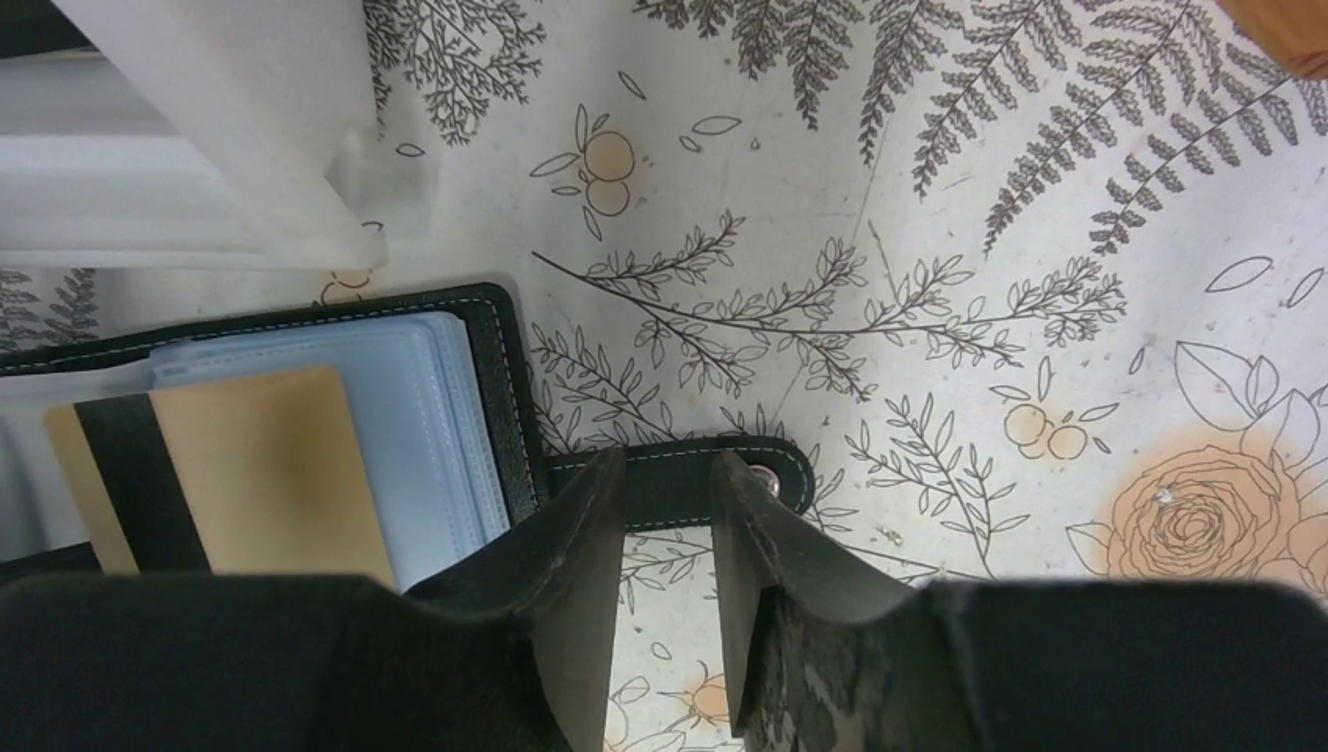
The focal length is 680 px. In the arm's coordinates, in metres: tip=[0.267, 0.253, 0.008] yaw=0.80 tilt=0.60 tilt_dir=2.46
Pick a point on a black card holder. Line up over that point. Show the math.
Black card holder: pixel (666, 478)
Spot straight below the gripper: (667, 462)
Error right in the image ≈ -0.001 m
Error up in the image ≈ -0.004 m
Image right, in the arm's axes = (cos(yaw), sin(yaw)) = (cos(0.80), sin(0.80)) = (0.697, 0.717)
Image up, in the arm's axes = (-sin(yaw), cos(yaw)) = (-0.717, 0.697)
Move = error right × image right + error up × image up = -0.001 × (0.697, 0.717) + (-0.004) × (-0.717, 0.697) = (0.002, -0.004) m
Target = tip + move = (0.267, 0.253) + (0.002, -0.004) = (0.269, 0.249) m
Distance to move = √(0.002² + (-0.004)²) = 0.004 m
Lined up before moving (within 0.02 m)? 0.004 < 0.02, so yes
